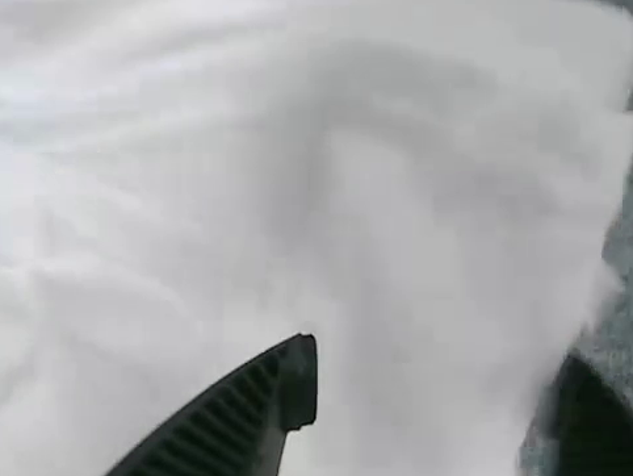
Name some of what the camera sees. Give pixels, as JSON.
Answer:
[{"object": "white shirt", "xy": [325, 179]}]

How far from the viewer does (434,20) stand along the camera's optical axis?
0.198m

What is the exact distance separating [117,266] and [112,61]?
70 millimetres

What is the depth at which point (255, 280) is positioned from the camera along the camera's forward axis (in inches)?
8.67

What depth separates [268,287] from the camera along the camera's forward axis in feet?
0.723

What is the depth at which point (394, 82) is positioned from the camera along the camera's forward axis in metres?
0.202

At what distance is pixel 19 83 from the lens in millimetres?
206

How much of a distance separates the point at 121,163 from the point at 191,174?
0.024 m

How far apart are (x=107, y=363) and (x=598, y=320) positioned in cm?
19.3

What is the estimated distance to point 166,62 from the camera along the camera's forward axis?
0.205 metres

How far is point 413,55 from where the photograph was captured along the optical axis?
0.655 ft

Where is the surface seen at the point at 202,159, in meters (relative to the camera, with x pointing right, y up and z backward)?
(-0.039, 0.027, -0.212)

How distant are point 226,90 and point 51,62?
0.186 feet

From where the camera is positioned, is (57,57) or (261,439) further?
(57,57)

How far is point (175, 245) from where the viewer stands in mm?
218

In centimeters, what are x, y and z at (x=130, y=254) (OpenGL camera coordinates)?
(-6.6, -0.6, -21.9)

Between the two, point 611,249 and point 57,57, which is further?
point 611,249

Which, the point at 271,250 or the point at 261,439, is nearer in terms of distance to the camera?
the point at 261,439
